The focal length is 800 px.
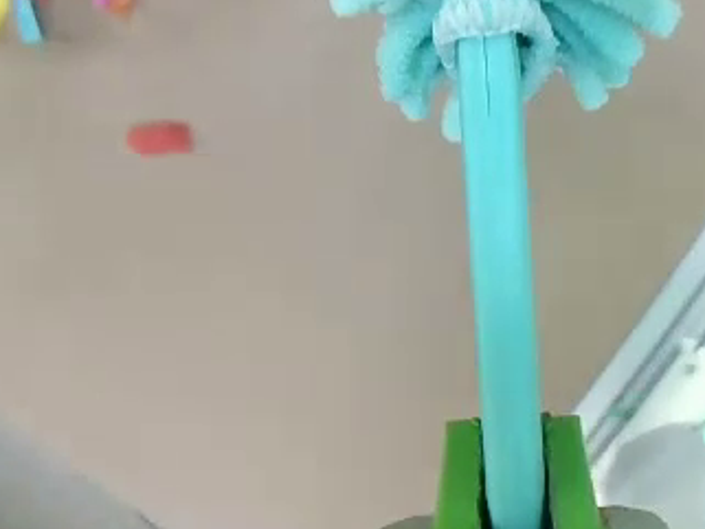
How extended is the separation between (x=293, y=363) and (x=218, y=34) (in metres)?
0.230

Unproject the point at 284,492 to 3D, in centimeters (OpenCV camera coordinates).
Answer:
(-5.5, 17.4, 59.5)

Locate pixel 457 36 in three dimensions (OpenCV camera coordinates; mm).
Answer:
(15, -33, 112)

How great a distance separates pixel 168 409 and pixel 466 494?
1.660 feet

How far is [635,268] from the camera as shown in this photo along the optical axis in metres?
0.485

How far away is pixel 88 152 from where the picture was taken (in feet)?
1.789

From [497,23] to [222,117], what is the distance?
1.391 ft

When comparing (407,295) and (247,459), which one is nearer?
(407,295)

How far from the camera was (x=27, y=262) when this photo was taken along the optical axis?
0.585 metres

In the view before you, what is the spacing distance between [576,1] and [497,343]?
0.054 m

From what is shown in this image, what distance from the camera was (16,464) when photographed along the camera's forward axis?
1.845 metres

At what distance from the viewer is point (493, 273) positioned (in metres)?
0.117

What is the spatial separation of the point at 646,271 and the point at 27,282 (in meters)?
0.455

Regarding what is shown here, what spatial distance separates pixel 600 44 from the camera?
118 millimetres

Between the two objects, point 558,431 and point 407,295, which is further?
point 407,295

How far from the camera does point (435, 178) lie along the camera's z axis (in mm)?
496

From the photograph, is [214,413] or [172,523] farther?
[172,523]

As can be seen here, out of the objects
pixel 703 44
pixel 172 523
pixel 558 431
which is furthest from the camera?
pixel 172 523

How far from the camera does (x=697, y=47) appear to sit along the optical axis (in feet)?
1.424

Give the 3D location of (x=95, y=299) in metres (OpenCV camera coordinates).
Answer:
(-0.194, 0.027, 0.580)

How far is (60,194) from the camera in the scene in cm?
56.0

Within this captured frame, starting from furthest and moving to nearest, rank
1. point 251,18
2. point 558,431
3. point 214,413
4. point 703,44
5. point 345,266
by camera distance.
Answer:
point 214,413, point 345,266, point 251,18, point 703,44, point 558,431

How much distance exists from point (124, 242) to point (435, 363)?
23.7 centimetres
